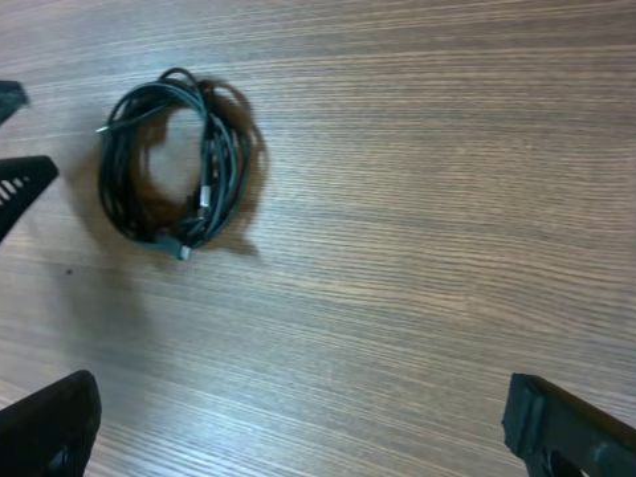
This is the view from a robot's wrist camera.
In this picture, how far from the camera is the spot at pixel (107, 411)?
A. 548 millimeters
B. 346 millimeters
B
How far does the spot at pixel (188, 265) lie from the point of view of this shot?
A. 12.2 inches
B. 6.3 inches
A
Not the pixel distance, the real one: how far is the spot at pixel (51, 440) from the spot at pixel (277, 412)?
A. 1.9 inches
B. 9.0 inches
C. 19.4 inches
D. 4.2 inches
B
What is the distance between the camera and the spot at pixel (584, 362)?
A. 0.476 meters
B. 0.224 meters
B
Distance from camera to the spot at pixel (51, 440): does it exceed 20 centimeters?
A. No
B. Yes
A
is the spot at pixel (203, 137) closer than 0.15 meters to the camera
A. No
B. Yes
A
